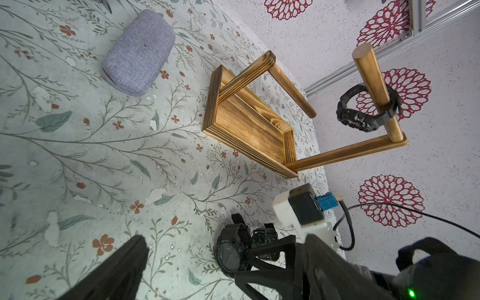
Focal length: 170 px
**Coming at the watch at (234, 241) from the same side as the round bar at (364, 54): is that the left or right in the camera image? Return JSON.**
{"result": "right"}

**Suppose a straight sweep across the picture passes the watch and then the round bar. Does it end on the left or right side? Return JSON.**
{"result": "right"}

